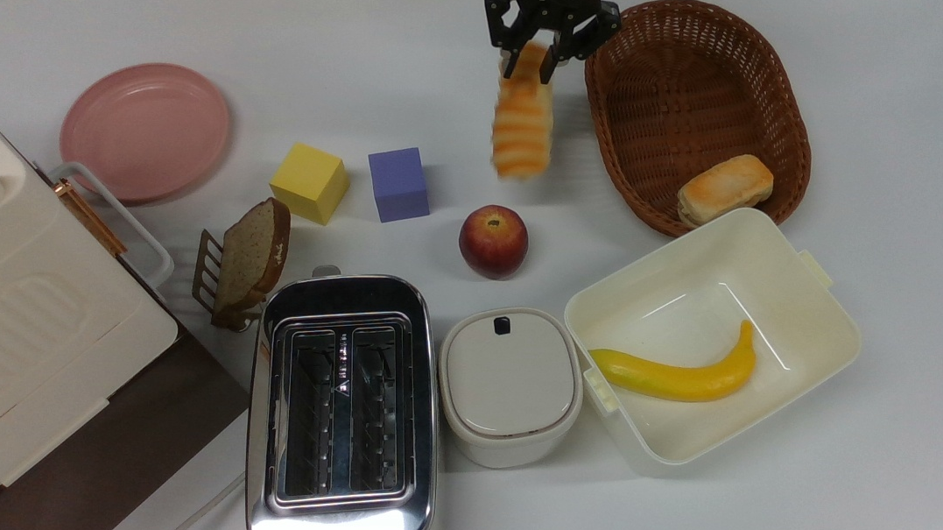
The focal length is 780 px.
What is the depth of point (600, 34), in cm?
76.4
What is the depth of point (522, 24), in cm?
75.3
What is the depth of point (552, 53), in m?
0.80
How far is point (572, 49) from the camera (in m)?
0.79
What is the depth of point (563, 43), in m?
0.76
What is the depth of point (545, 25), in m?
0.75
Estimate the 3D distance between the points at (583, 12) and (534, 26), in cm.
4.8
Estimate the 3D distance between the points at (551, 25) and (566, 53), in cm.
4.0
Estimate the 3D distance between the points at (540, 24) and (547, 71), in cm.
7.2
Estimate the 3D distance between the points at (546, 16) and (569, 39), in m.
0.04
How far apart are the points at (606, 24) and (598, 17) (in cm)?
1.0
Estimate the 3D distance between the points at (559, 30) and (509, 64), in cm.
6.6
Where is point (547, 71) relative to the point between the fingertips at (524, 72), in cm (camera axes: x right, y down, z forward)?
2.3, 0.3, -1.4
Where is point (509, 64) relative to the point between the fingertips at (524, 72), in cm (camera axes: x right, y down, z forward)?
-1.7, -0.1, -2.8
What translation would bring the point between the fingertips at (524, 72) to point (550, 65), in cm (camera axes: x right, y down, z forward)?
2.6, -0.2, -2.1
